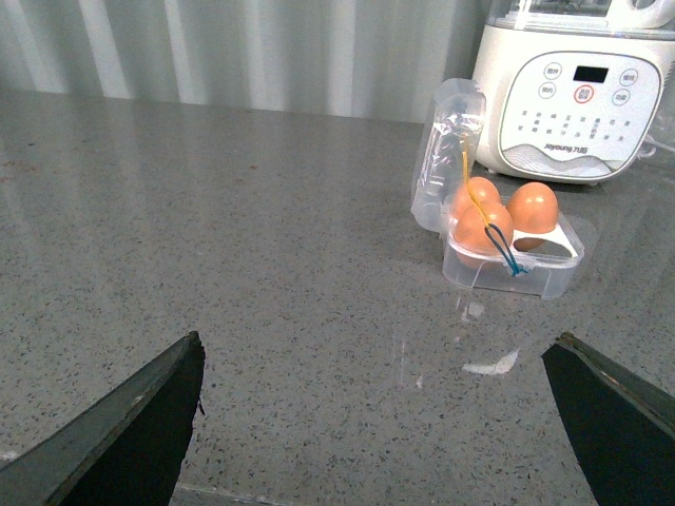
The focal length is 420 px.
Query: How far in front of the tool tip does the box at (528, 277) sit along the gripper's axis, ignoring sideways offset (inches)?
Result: 7.5 in
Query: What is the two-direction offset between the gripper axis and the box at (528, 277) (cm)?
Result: right: 13.7 cm and down: 10.2 cm
